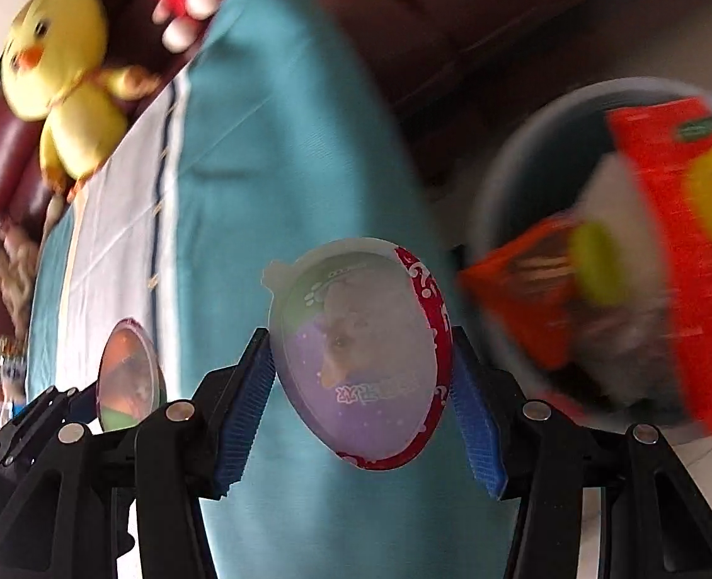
**Question:** What's the depth to the spot at pixel (479, 4) (metres)? Format: JSON
**Answer:** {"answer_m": 0.339}

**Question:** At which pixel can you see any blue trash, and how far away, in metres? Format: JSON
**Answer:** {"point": null, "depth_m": null}

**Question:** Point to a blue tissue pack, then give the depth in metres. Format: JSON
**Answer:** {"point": null, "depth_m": null}

**Question:** Find a purple egg-shaped pack and give the pixel. Format: JSON
**Answer:** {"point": [363, 361]}

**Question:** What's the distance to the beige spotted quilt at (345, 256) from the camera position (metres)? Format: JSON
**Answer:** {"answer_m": null}

